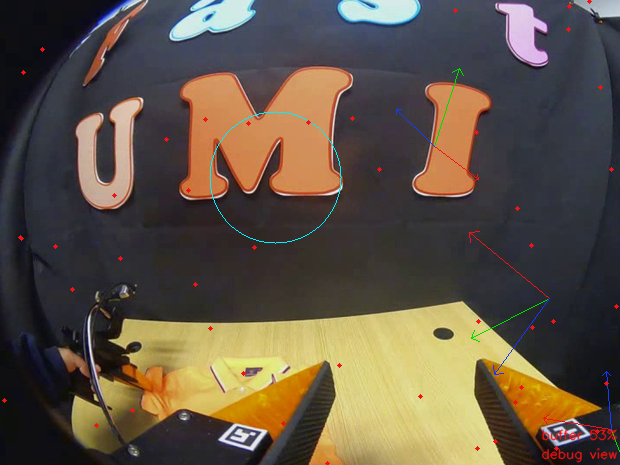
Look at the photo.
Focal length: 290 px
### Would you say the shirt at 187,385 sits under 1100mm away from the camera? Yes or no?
yes

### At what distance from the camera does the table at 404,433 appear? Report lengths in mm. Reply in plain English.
I'd say 314mm.

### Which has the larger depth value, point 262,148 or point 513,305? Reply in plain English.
The more distant is point 513,305.

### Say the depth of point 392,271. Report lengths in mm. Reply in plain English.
Looks like 659mm.

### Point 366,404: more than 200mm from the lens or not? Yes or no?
yes

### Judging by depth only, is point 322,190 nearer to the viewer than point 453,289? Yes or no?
yes

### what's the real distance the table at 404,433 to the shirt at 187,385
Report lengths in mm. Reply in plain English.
Roughly 439mm.

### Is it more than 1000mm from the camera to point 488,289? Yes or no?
no

